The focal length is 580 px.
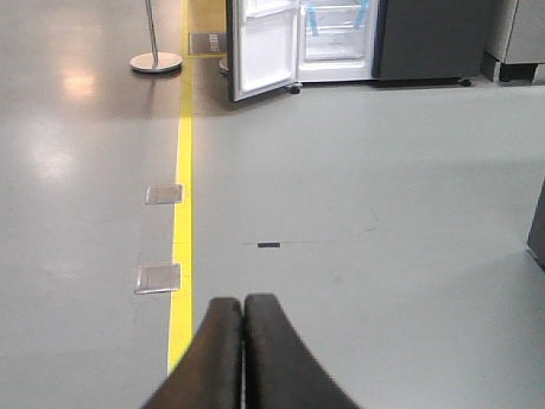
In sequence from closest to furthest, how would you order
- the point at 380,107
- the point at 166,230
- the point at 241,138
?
the point at 166,230
the point at 241,138
the point at 380,107

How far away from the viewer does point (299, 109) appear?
2.49 metres

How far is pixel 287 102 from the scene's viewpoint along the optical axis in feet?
8.39

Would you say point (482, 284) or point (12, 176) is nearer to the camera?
point (482, 284)

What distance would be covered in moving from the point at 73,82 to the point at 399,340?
2100mm

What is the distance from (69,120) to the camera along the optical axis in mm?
2398

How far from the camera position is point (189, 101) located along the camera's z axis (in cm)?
257.4

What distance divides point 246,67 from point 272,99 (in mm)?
248

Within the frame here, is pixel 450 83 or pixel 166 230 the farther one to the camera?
pixel 450 83

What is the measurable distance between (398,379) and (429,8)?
1798mm

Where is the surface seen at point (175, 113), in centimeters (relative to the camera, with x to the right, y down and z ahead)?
(-41.2, -38.4, 245.4)

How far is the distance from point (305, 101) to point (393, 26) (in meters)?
0.49

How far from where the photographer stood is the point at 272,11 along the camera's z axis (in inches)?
91.66

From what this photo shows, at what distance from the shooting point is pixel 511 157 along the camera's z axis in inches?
83.40

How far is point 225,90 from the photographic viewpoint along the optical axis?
269.0cm

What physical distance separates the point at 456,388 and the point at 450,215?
66.1cm

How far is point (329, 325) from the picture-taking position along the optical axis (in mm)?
1391

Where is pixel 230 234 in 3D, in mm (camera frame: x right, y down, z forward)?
(-121, 88, 1694)

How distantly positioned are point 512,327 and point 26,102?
7.069 ft

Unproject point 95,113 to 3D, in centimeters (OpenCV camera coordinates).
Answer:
(-75.4, -38.7, 245.9)

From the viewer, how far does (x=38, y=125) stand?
2.36 meters

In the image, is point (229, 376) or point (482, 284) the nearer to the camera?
point (229, 376)

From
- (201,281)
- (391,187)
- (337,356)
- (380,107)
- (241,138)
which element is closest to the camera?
(337,356)
